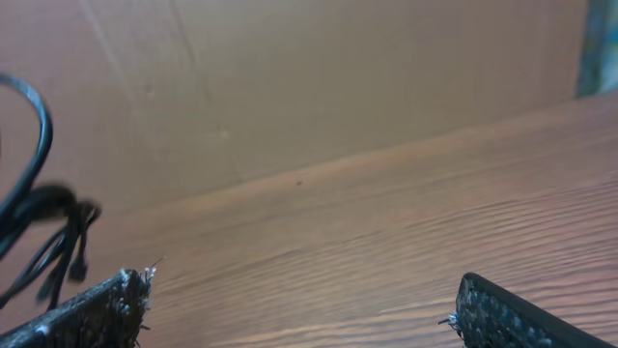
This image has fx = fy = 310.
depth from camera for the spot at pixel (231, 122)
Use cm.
approx. 59.9 cm

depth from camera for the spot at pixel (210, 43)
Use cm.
approx. 53.7 cm

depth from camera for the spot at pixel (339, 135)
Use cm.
approx. 61.2 cm

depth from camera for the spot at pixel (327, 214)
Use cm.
approx. 46.5 cm

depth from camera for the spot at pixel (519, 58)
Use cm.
approx. 55.4 cm

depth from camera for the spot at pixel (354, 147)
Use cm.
approx. 62.3 cm

